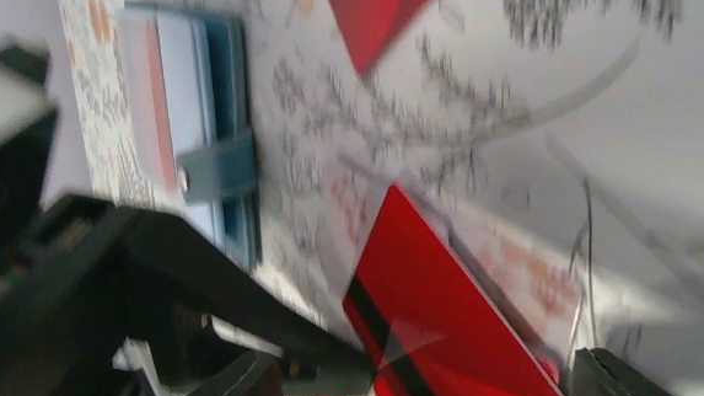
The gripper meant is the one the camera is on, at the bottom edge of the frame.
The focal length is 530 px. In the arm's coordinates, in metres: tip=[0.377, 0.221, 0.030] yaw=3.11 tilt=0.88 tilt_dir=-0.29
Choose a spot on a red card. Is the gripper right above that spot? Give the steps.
Red card: at (451, 348)
Spot straight below the gripper: (513, 339)
Error right in the image ≈ -0.019 m
Error up in the image ≈ -0.011 m
Image right, in the arm's axes = (cos(yaw), sin(yaw)) = (cos(3.11), sin(3.11)) = (-1.000, 0.032)
Image up, in the arm's axes = (-sin(yaw), cos(yaw)) = (-0.032, -1.000)
Move = error right · image right + error up · image up = -0.019 · (-1.000, 0.032) + (-0.011) · (-0.032, -1.000) = (0.019, 0.010) m
New position = tip + move = (0.377, 0.221) + (0.019, 0.010) = (0.396, 0.231) m
Distance to move = √(0.019² + 0.010²) = 0.021 m
Lined up (within 0.02 m)? 0.021 ≥ 0.02, so no
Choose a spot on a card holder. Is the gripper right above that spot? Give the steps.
Card holder: at (199, 138)
Spot straight below the gripper: (513, 339)
Error right in the image ≈ -0.156 m
Error up in the image ≈ 0.027 m
Image right, in the arm's axes = (cos(yaw), sin(yaw)) = (cos(3.11), sin(3.11)) = (-1.000, 0.032)
Image up, in the arm's axes = (-sin(yaw), cos(yaw)) = (-0.032, -1.000)
Move = error right · image right + error up · image up = -0.156 · (-1.000, 0.032) + 0.027 · (-0.032, -1.000) = (0.155, -0.032) m
New position = tip + move = (0.377, 0.221) + (0.155, -0.032) = (0.532, 0.189) m
Distance to move = √(0.155² + (-0.032)²) = 0.158 m
Lined up (within 0.02 m)? 0.158 ≥ 0.02, so no
